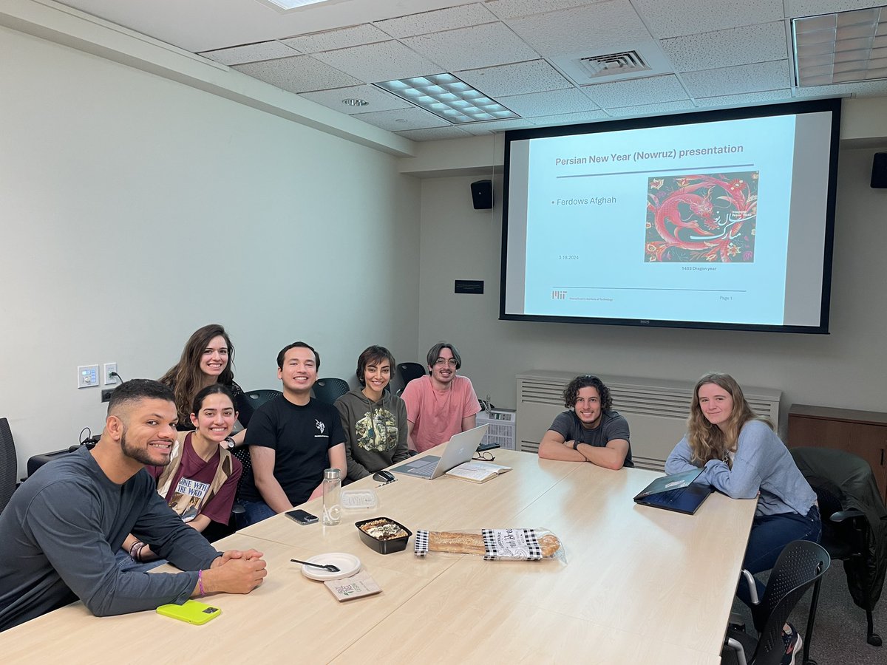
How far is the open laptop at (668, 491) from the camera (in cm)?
264.6
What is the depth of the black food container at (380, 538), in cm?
205.5
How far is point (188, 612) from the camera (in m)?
1.63
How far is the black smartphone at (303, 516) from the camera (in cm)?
233.6
